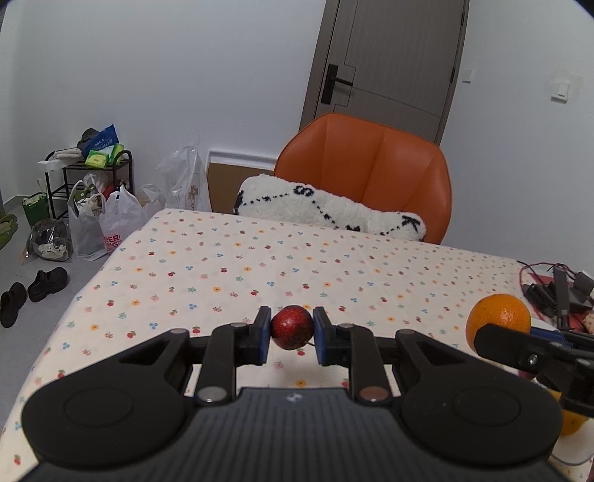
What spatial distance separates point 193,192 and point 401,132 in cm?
107.8

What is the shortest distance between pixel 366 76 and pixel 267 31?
0.605m

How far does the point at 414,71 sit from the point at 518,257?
1.176 meters

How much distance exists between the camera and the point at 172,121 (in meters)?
1.382

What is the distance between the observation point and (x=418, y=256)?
0.398 meters

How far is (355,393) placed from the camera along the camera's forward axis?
0.193 feet

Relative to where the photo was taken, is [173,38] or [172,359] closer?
[172,359]

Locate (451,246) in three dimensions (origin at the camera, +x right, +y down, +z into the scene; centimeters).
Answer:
(87.2, -0.7, 135.3)

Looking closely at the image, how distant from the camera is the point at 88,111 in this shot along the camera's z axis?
1.250m

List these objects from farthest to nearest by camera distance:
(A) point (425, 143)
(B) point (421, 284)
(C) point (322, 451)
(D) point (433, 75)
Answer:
(D) point (433, 75) > (A) point (425, 143) > (B) point (421, 284) > (C) point (322, 451)

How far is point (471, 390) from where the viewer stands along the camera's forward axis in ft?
0.166

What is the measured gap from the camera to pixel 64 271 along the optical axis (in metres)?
1.052

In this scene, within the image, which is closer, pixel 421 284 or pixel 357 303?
pixel 357 303

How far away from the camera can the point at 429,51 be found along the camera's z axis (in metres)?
1.196

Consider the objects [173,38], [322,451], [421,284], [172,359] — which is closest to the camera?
[322,451]

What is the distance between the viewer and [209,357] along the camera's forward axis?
7.8 centimetres

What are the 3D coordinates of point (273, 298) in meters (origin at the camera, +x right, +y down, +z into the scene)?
(-0.020, 0.050, 0.268)

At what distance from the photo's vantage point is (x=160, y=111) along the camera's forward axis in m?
1.341

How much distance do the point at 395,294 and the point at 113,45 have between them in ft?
6.289

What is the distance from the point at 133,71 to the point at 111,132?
0.393 m

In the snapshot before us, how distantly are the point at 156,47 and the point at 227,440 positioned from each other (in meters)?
1.784

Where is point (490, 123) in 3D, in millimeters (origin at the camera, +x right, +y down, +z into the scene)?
(1006, -637, 1043)

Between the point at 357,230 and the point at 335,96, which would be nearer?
the point at 357,230
